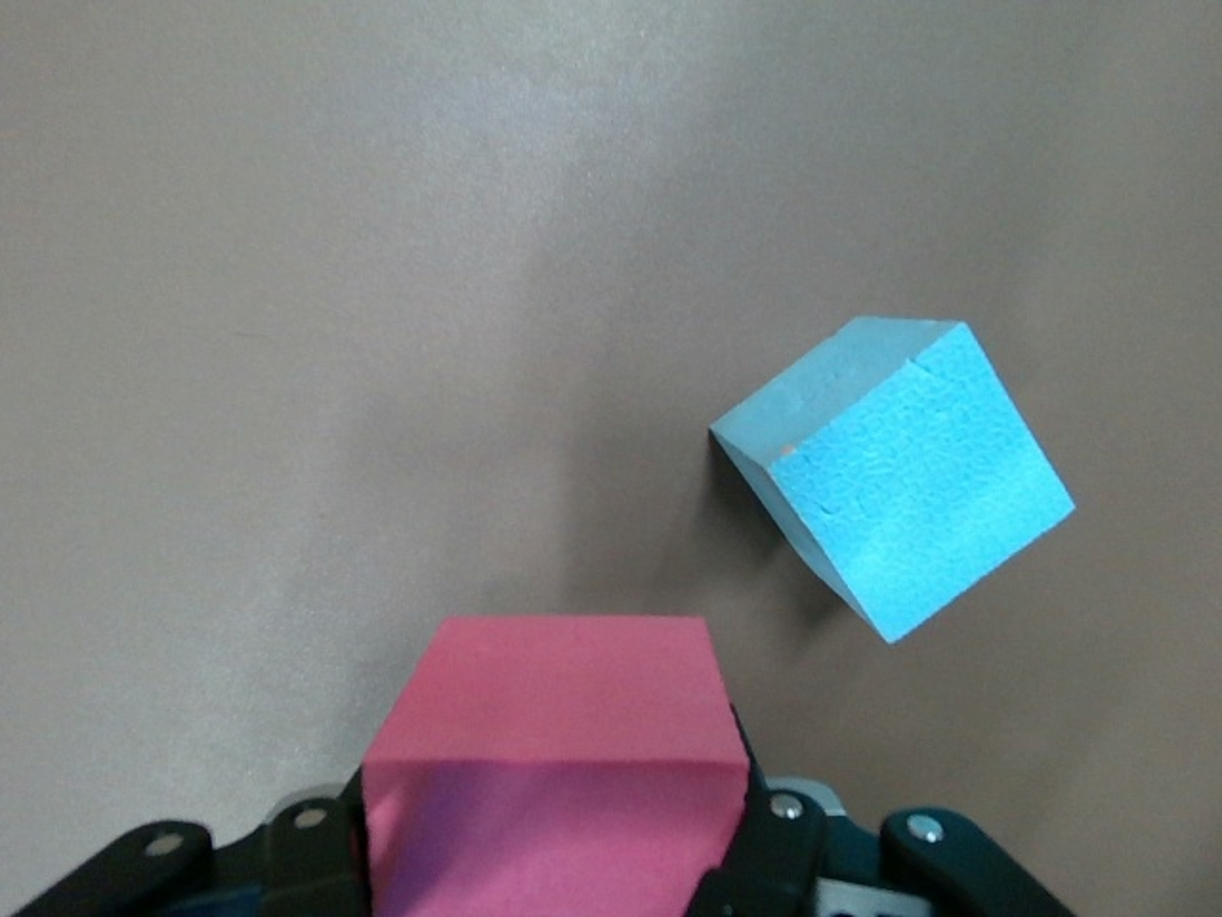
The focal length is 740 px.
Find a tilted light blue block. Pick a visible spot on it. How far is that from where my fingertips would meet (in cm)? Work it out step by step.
Where the fingertips would meet: pixel (566, 730), depth ≈ 16.4 cm
Tilted light blue block: pixel (900, 469), depth ≈ 18.2 cm
Forward = object depth − fingertip depth = 18.2 − 16.4 = 1.8 cm
Right of the fingertips ≈ 8.1 cm
Down from the fingertips ≈ -5.8 cm
Total distance = √(forward² + right² + down²) = √(1.8² + 8.1² + (-5.8)²) = 10.1 cm
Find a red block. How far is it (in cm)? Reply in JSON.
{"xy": [550, 767], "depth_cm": 11.2}
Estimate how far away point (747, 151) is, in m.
0.218
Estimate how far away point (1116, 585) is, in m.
0.259
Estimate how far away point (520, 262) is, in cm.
21.9
